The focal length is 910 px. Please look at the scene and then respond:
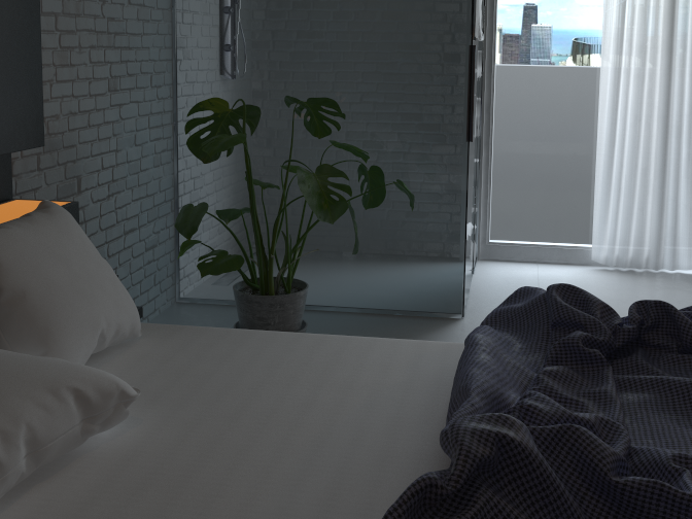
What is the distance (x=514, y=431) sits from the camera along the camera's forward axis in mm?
1444

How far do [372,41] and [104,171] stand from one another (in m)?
1.31

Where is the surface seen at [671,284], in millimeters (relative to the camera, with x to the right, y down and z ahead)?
(1772, 139, 4890)

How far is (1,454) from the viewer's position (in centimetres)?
167

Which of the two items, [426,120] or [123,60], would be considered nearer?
[123,60]

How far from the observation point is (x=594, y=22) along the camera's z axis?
504 centimetres

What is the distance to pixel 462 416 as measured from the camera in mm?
1544

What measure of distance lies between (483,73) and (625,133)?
876 millimetres

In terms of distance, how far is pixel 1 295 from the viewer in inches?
84.0

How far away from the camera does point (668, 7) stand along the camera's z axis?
482 cm

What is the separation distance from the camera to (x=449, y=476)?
136cm

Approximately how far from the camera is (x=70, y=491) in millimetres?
1765

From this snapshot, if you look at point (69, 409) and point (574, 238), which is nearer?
point (69, 409)

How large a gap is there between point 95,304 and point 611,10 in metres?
3.63

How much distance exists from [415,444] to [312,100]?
202 cm

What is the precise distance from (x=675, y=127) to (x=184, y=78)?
2.71 metres

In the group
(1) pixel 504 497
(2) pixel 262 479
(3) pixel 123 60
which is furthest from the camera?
(3) pixel 123 60

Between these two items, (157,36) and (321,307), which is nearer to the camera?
(157,36)

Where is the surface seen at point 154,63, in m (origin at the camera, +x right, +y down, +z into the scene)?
(-0.86, -0.88, 4.07)

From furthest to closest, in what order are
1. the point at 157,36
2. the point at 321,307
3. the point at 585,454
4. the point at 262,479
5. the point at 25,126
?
the point at 321,307 → the point at 157,36 → the point at 25,126 → the point at 262,479 → the point at 585,454

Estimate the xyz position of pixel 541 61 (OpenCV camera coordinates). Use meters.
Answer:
(1.13, -1.15, 5.14)

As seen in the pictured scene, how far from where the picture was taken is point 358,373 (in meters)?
2.35

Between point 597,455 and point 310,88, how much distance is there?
9.59ft
